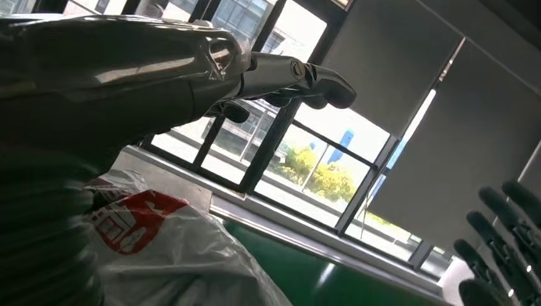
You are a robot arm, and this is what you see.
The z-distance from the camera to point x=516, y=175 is 245.7 centimetres.
